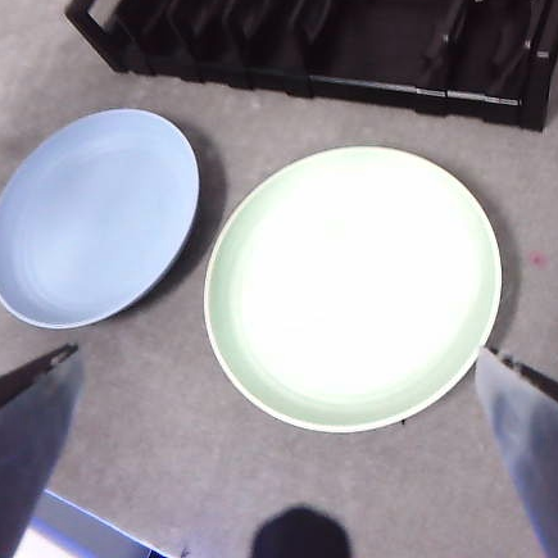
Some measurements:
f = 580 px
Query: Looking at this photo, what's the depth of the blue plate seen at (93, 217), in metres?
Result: I'd say 0.498 m.
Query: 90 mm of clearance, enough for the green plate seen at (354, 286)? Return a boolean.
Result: False
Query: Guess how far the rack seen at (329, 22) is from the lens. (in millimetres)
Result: 493 mm from the camera.
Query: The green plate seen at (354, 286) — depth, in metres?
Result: 0.405 m from the camera.
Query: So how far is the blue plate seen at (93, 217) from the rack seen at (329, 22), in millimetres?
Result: Approximately 262 mm.
